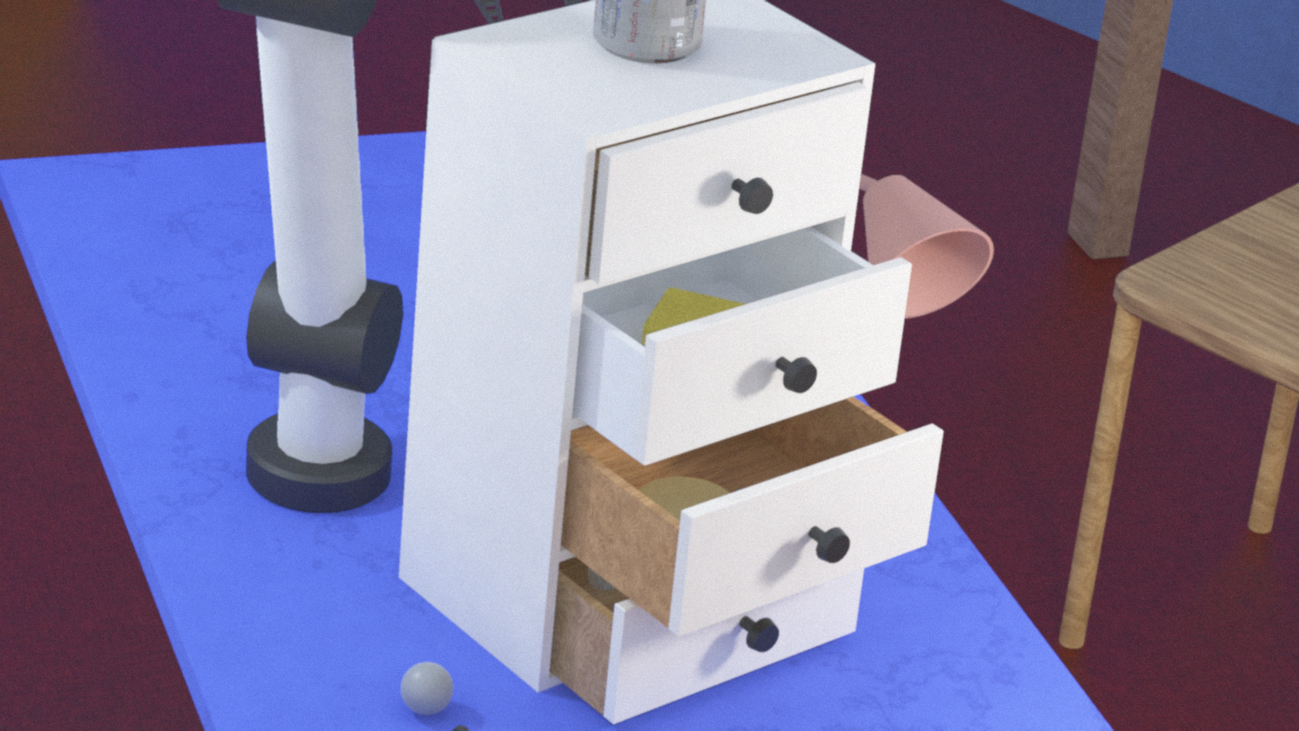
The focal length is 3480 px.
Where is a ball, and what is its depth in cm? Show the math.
Position in the image: (427, 688)
Edge pixels: (401, 688), (453, 688)
Apparent size = 453 - 401 = 52 px
Actual size ≈ 3.9 cm
Depth = focal length · actual size / apparent size = 3480 · 3.9 / 52 = 261.0 cm
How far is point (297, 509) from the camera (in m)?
2.86
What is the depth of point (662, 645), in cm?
261.5
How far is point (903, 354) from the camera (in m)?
4.47
